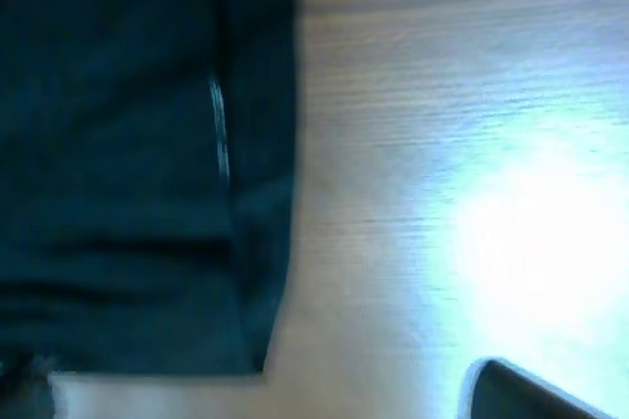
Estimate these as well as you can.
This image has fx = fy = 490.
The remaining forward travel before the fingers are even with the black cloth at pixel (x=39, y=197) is nine centimetres.
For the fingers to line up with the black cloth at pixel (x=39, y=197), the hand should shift eight centimetres to the left.
